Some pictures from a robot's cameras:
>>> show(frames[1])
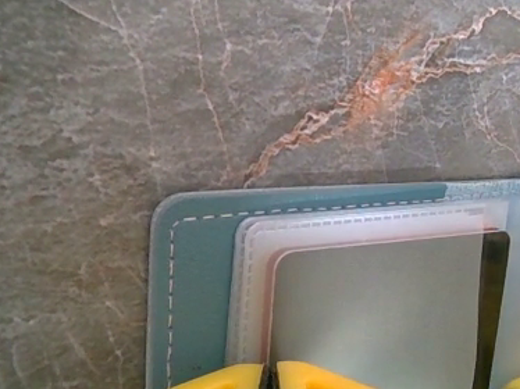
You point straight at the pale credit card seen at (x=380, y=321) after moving 2 cm right and 1 cm up.
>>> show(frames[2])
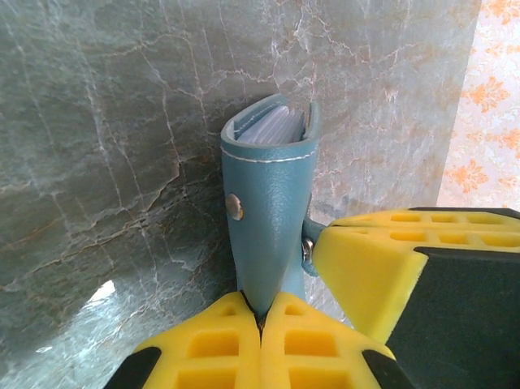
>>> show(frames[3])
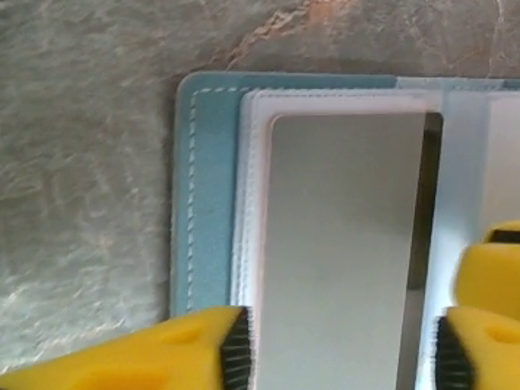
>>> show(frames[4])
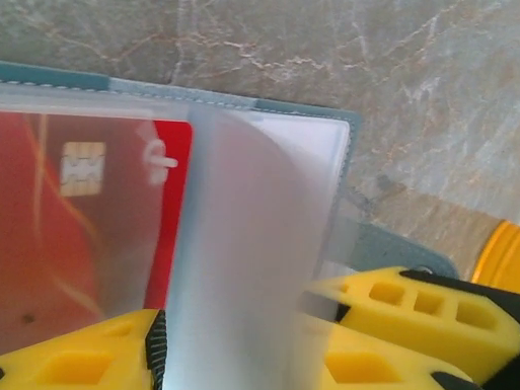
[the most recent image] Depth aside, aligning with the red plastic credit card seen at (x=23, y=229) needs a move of 4 cm left and 3 cm up.
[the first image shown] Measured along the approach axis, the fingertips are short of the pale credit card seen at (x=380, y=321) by 1 cm.
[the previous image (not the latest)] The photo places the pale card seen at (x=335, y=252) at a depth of 14 cm.
